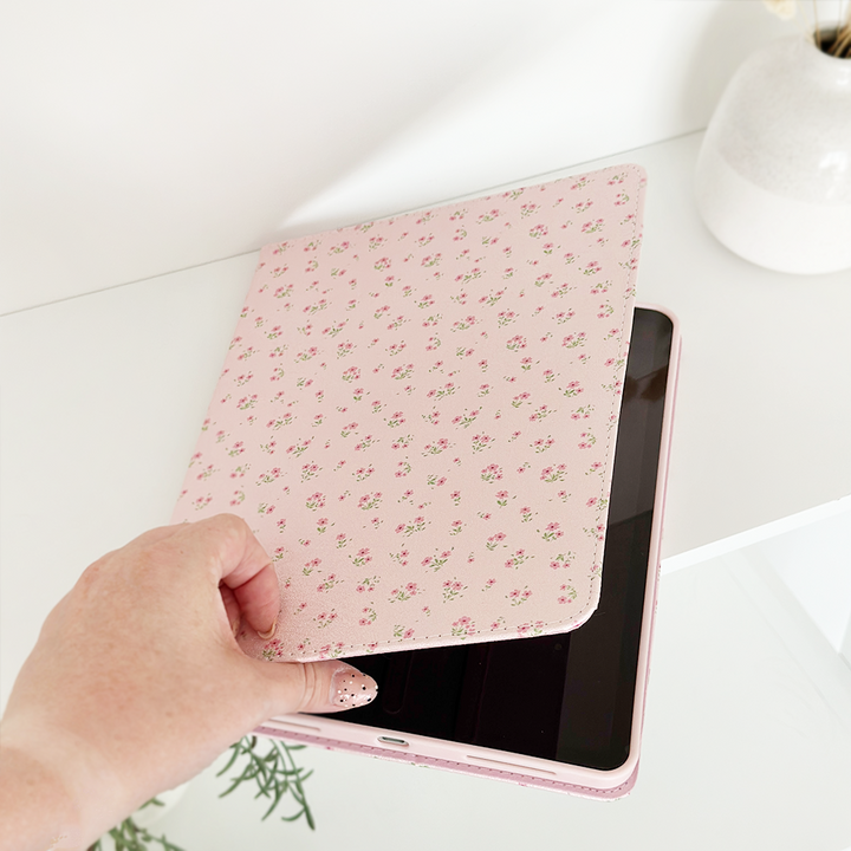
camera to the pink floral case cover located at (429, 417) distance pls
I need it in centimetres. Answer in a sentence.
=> The camera sees the pink floral case cover located at (429, 417) at a depth of 57.5 cm.
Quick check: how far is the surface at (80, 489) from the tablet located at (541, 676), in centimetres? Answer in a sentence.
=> Going straight from the surface at (80, 489) to the tablet located at (541, 676) covers 25.0 cm.
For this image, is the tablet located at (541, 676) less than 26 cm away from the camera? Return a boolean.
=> False
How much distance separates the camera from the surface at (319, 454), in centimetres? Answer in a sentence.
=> The surface at (319, 454) has a depth from the camera of 58.1 cm.
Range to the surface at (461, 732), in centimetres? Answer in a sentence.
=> In camera coordinates, the surface at (461, 732) has a depth of 56.0 cm.
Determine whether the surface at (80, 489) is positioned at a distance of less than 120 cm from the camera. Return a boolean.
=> True
